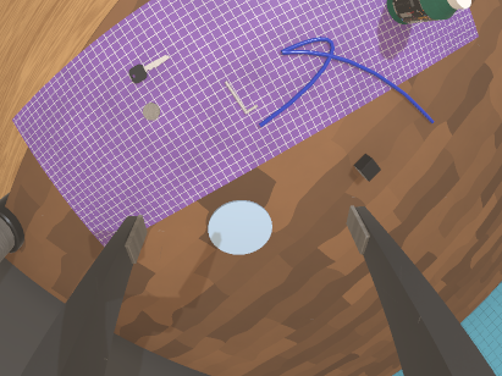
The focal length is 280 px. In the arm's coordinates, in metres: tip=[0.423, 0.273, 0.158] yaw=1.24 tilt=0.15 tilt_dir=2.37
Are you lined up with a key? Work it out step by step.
Key: pixel (142, 70)
Where the gripper would land: (230, 127)
Offset right in the image ≈ -0.102 m
Offset up in the image ≈ 0.078 m
Image right, in the arm's axes = (cos(yaw), sin(yaw)) = (cos(1.24), sin(1.24)) = (0.325, 0.946)
Image up, in the arm's axes = (-sin(yaw), cos(yaw)) = (-0.946, 0.325)
Move = offset right * image right + offset up * image up = -0.102 * (0.325, 0.946) + 0.078 * (-0.946, 0.325) = (-0.107, -0.071) m
Target = tip + move = (0.423, 0.273) + (-0.107, -0.071) = (0.316, 0.202) m
Distance to move = sqrt((-0.107)^2 + (-0.071)^2) = 0.128 m
Lined up (within 0.02 m)? 0.128 >= 0.02, so no
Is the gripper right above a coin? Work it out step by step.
Coin: pixel (150, 111)
Where the gripper would land: (230, 127)
Offset right in the image ≈ -0.096 m
Offset up in the image ≈ 0.026 m
Image right, in the arm's axes = (cos(yaw), sin(yaw)) = (cos(1.24), sin(1.24)) = (0.325, 0.946)
Image up, in the arm's axes = (-sin(yaw), cos(yaw)) = (-0.946, 0.325)
Move = offset right * image right + offset up * image up = -0.096 * (0.325, 0.946) + 0.026 * (-0.946, 0.325) = (-0.056, -0.082) m
Target = tip + move = (0.423, 0.273) + (-0.056, -0.082) = (0.367, 0.191) m
Distance to move = sqrt((-0.056)^2 + (-0.082)^2) = 0.099 m
Lined up (within 0.02 m)? 0.099 >= 0.02, so no
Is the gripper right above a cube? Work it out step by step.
Cube: pixel (367, 167)
Where the gripper would land: (230, 127)
Offset right in the image ≈ 0.175 m
Offset up in the image ≈ -0.056 m
Image right, in the arm's axes = (cos(yaw), sin(yaw)) = (cos(1.24), sin(1.24)) = (0.325, 0.946)
Image up, in the arm's axes = (-sin(yaw), cos(yaw)) = (-0.946, 0.325)
Move = offset right * image right + offset up * image up = 0.175 * (0.325, 0.946) + (-0.056) * (-0.946, 0.325) = (0.110, 0.147) m
Target = tip + move = (0.423, 0.273) + (0.110, 0.147) = (0.533, 0.420) m
Distance to move = sqrt(0.110^2 + 0.147^2) = 0.184 m
Lined up (within 0.02 m)? 0.184 >= 0.02, so no
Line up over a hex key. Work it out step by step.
Hex key: pixel (238, 100)
Where the gripper would land: (230, 127)
Offset right in the image ≈ 0.010 m
Offset up in the image ≈ 0.032 m
Image right, in the arm's axes = (cos(yaw), sin(yaw)) = (cos(1.24), sin(1.24)) = (0.325, 0.946)
Image up, in the arm's axes = (-sin(yaw), cos(yaw)) = (-0.946, 0.325)
Move = offset right * image right + offset up * image up = 0.010 * (0.325, 0.946) + 0.032 * (-0.946, 0.325) = (-0.027, 0.020) m
Target = tip + move = (0.423, 0.273) + (-0.027, 0.020) = (0.396, 0.293) m
Distance to move = sqrt((-0.027)^2 + 0.020^2) = 0.034 m
Lined up already (within 0.02 m)? 0.034 >= 0.02, so no
